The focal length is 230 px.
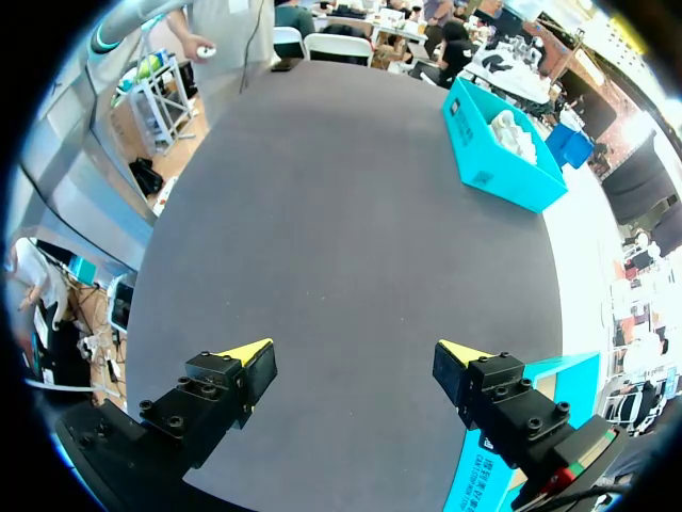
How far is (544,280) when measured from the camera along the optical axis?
41.9cm

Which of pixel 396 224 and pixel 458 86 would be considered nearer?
pixel 396 224

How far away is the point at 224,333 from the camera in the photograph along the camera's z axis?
0.937ft

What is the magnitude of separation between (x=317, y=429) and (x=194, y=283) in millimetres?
300

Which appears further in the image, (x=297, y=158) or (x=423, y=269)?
(x=297, y=158)

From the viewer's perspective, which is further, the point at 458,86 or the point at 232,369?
the point at 458,86

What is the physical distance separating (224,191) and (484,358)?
0.457m

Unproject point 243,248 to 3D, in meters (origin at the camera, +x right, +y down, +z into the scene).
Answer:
(-0.184, -0.024, 0.335)

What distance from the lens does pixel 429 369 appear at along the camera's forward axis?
31.5cm

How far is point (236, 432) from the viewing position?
0.764 feet

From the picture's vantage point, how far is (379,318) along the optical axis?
33.2 centimetres

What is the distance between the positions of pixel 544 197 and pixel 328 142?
571 millimetres

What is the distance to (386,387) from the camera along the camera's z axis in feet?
0.974

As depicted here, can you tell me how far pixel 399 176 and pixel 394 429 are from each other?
1.528 ft

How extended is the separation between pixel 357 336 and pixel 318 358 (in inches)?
2.63

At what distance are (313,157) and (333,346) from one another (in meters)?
0.359

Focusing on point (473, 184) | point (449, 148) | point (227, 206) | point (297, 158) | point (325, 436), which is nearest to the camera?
point (325, 436)

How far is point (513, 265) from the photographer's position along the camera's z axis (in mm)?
412

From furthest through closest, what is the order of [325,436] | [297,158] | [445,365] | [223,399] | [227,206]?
[297,158] → [227,206] → [325,436] → [445,365] → [223,399]

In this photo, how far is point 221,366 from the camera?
6.8 cm

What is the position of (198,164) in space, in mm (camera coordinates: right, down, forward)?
(-353, -219, 378)

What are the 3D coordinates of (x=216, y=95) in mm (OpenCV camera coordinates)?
(-563, -676, 584)

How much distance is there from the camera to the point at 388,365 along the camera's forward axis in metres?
0.310
